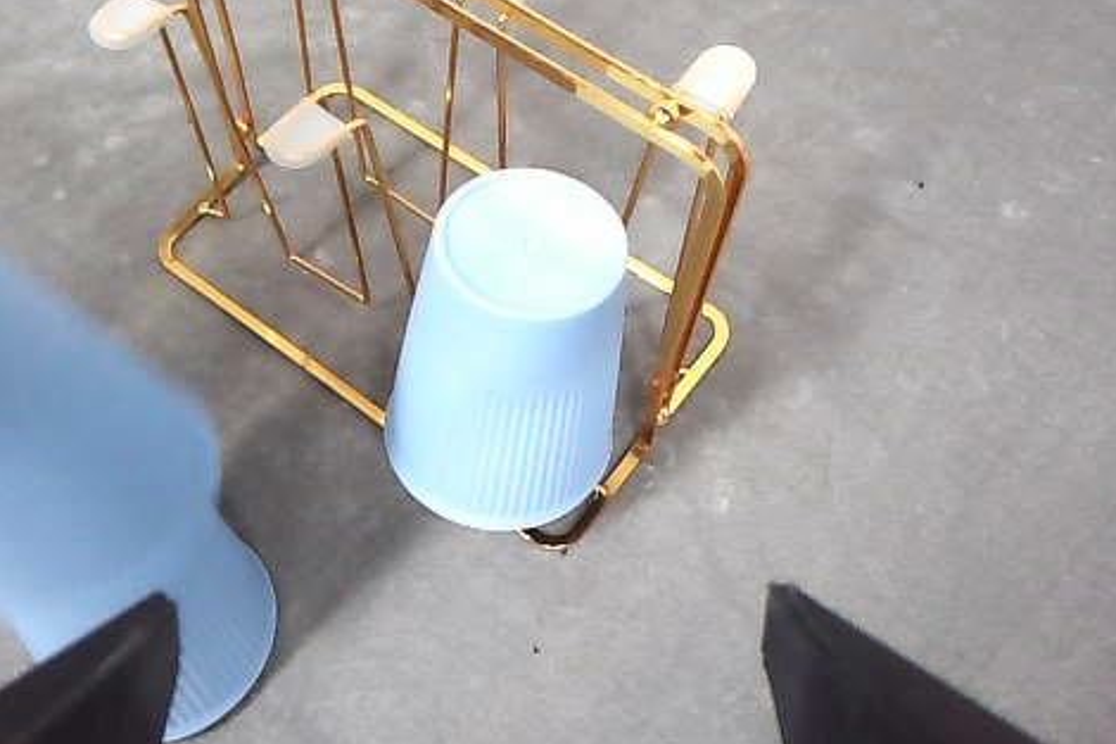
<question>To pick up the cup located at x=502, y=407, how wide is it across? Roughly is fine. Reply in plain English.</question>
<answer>To grasp the cup located at x=502, y=407, the gripper must open about 0.06m.</answer>
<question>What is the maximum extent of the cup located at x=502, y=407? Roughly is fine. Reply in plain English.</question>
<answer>End to end, the cup located at x=502, y=407 spans about 0.12m.</answer>
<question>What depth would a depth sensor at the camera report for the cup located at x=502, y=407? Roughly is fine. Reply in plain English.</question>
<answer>The distance between the lens and the cup located at x=502, y=407 is 0.31m.</answer>
